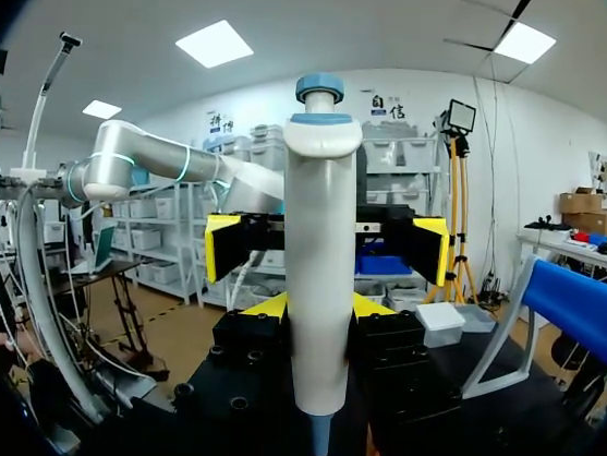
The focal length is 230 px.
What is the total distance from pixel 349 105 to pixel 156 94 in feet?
8.469

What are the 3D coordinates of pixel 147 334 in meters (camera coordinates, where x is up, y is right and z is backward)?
(-0.983, -1.420, -1.565)

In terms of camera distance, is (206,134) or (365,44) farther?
(206,134)

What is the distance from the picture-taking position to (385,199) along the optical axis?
1.612 meters

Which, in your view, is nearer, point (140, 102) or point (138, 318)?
point (138, 318)

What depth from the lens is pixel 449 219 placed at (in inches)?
62.56

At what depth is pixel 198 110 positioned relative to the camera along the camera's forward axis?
264.1 centimetres

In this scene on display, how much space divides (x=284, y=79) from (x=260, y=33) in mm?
843

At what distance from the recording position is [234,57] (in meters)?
1.783

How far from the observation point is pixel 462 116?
3.989ft

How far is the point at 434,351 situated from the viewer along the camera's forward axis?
42.1 cm

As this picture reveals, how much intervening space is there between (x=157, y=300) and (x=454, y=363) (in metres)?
2.905

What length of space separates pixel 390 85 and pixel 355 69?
0.444 metres

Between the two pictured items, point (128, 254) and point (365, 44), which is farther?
point (128, 254)

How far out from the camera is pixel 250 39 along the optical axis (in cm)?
157.0

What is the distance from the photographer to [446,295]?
1.531 metres

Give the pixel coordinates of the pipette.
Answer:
[322, 272]

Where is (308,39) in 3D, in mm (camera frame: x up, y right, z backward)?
(1735, 14, -1612)
